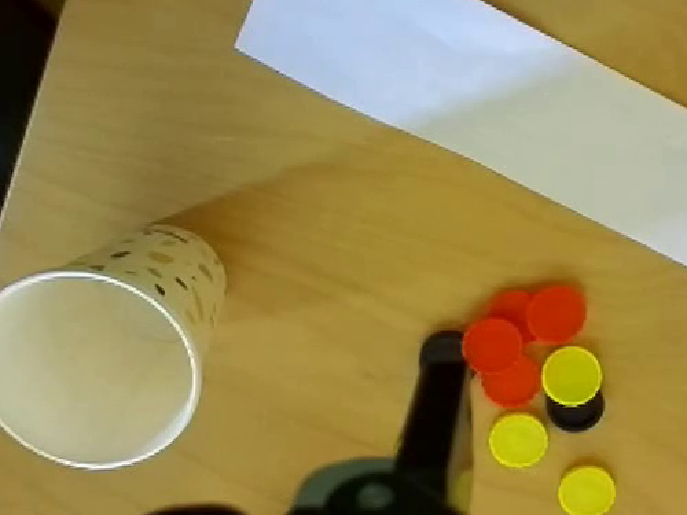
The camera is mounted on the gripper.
* **camera depth of the white paper strip seen at (631,169):** 49.2 cm
* **depth reading for the spot at (190,44):** 50.1 cm
* **camera depth of the spot at (305,265):** 52.9 cm
* **the spot at (250,179) depth (from camera):** 51.7 cm
* **the white paper strip seen at (631,169) to the spot at (309,284) straight line:** 17.5 cm
* **depth of the spot at (279,172):** 51.4 cm
* **depth of the spot at (535,357):** 52.5 cm
